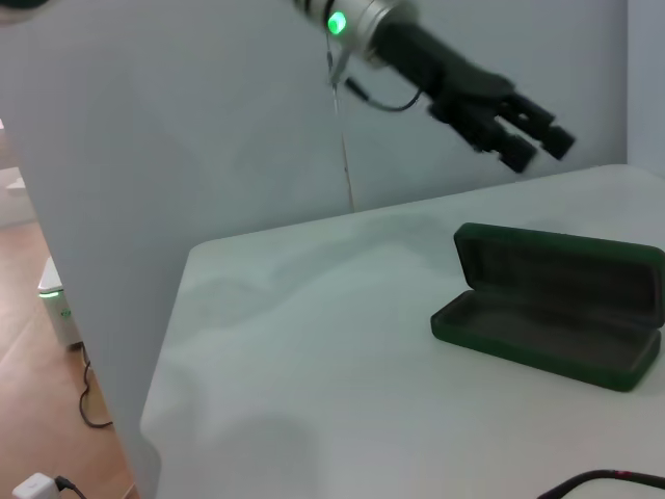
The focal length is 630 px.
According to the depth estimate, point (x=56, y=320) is 205 cm from the camera.
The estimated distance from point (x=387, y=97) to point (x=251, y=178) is 19 cm.
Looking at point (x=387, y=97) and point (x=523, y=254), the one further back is point (x=387, y=97).
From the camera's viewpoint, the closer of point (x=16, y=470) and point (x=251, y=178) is point (x=251, y=178).
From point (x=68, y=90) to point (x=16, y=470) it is 122 cm.
